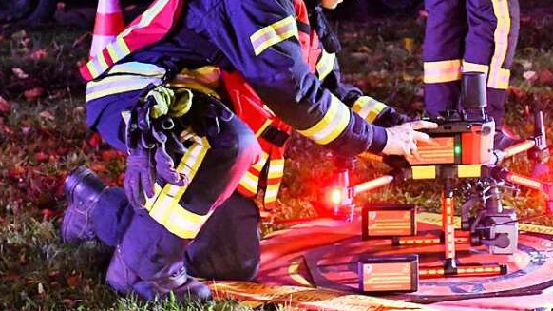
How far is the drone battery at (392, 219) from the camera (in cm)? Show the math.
Opposite edges: (361, 221), (416, 221)
Physical size: about 20.8 cm
Size in the image = 416 - 361 = 55 px
Focal length: about 1470 px
Distance = focal length * physical size / size in the image = 1470 * 20.8 / 55 = 555.9 cm
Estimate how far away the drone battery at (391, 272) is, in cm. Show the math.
Opposite edges: (357, 275), (418, 273)
Physical size: about 21.1 cm
Size in the image = sqrt((418 - 357)^2 + (275 - 273)^2) = 61 px
Distance = focal length * physical size / size in the image = 1470 * 21.1 / 61 = 508.5 cm
